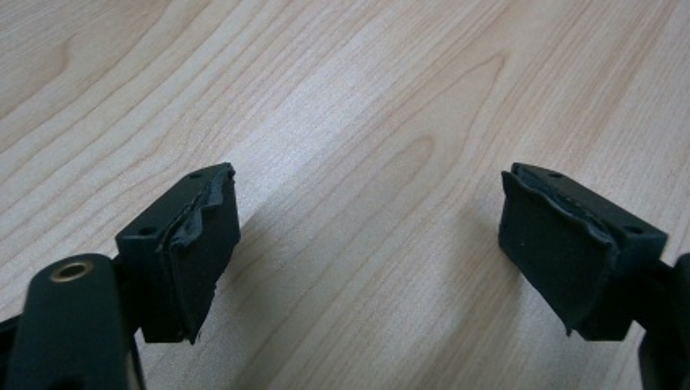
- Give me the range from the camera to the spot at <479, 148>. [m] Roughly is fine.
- 0.11 metres
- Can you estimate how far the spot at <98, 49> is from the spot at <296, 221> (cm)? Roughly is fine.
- 10 centimetres
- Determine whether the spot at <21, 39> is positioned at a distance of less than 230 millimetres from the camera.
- yes
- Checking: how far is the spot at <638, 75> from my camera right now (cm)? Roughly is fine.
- 13 centimetres
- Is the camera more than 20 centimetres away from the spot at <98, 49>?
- no
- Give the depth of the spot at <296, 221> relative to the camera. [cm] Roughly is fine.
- 10 centimetres
